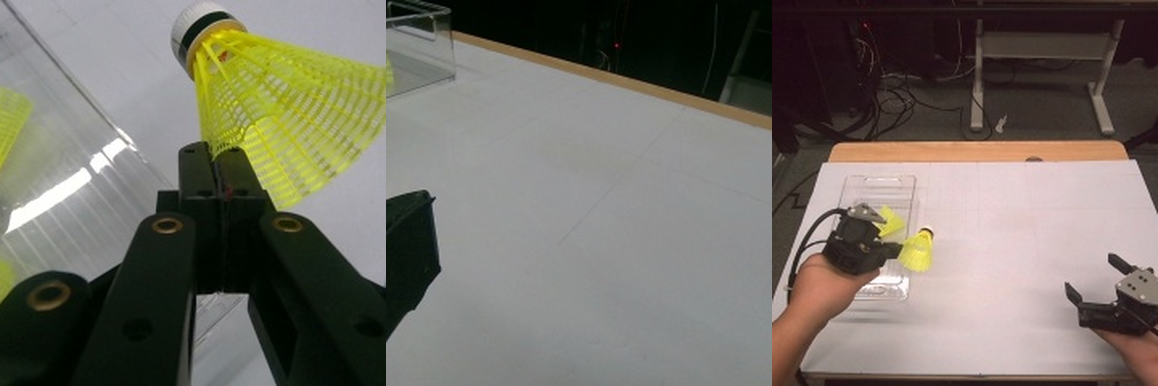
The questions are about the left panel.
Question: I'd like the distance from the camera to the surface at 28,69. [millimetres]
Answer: The depth is 249 mm.

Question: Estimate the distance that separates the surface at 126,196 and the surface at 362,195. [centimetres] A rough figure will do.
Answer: Somewhere around 16 cm.

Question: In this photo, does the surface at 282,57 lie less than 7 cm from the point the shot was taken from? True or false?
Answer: False

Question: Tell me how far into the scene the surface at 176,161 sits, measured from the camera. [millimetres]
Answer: Somewhere near 240 mm.

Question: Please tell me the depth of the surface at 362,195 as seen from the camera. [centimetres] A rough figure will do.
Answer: Roughly 25 cm.

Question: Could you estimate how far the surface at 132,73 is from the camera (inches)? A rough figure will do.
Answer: It's 10 in away.

